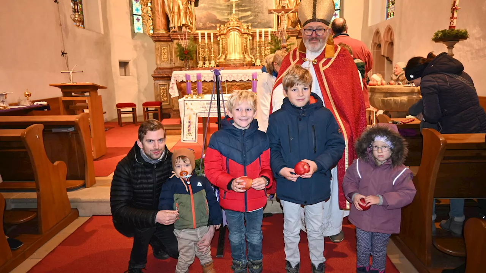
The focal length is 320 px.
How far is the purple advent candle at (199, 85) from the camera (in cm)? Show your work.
Endpoints: (198, 73), (199, 94)
Real size: about 36.3 cm
Size in the image = sqrt((199 - 198)^2 + (94 - 73)^2) = 21 px
Depth = focal length * real size / size in the image = 320 * 36.3 / 21 = 553.1 cm
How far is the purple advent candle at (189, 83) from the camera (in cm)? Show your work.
Endpoints: (186, 73), (189, 96)
Real size: about 38.9 cm
Size in the image = sqrt((189 - 186)^2 + (96 - 73)^2) = 23 px
Depth = focal length * real size / size in the image = 320 * 38.9 / 23 = 541.2 cm
